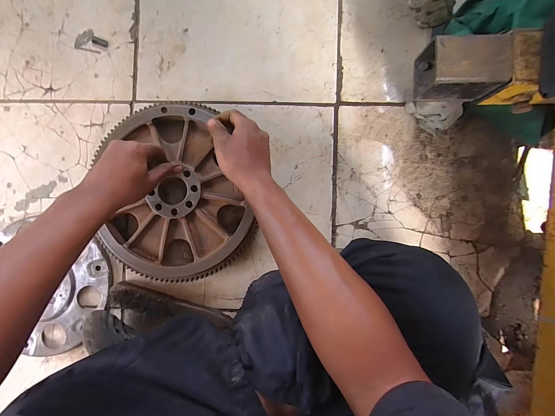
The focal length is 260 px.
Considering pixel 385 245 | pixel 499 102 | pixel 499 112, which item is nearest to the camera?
pixel 385 245

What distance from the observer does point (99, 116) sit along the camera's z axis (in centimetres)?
51.6

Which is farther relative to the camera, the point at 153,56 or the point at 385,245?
the point at 153,56

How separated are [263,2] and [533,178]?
0.60m

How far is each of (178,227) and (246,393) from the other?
288 millimetres

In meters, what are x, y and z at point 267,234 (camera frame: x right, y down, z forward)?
(-0.012, 0.033, 0.318)

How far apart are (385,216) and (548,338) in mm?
270

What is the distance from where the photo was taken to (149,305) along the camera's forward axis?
0.46m

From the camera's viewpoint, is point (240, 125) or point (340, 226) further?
point (340, 226)

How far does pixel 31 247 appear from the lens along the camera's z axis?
0.834 feet

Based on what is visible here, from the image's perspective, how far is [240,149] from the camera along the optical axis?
32.7 centimetres

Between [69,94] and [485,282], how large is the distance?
887 millimetres

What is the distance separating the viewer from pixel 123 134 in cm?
46.4

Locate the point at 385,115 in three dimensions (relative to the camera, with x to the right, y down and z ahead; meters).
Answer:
(0.208, -0.177, 0.494)

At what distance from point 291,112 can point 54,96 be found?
0.48 meters

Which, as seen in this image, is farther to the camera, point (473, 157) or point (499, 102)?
point (473, 157)

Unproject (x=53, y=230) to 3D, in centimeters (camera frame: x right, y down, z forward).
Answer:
(-23.7, 2.3, 27.1)

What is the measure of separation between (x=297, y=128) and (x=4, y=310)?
1.514 feet

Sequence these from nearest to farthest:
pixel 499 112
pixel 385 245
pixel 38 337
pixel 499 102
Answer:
1. pixel 385 245
2. pixel 499 102
3. pixel 499 112
4. pixel 38 337

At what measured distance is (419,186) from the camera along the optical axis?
1.600 ft

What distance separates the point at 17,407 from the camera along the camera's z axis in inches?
12.62

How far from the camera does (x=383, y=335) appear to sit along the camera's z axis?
24.4 centimetres

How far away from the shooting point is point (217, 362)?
0.39 meters
